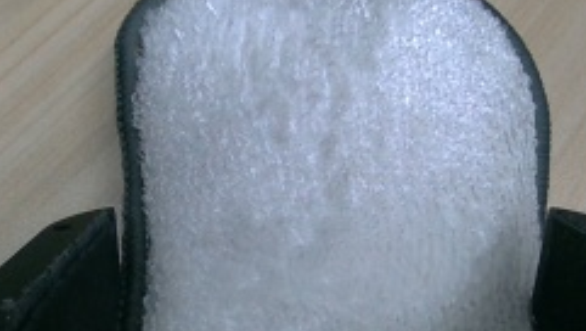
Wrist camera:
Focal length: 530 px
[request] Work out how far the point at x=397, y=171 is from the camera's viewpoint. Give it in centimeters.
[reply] approximately 10.0cm
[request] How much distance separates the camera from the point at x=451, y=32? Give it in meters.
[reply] approximately 0.118m
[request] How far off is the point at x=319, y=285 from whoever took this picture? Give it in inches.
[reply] approximately 3.5in
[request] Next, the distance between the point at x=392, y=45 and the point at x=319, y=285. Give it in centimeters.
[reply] approximately 5.5cm
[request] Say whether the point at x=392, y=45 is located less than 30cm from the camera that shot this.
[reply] yes
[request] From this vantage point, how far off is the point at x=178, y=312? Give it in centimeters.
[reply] approximately 8.5cm
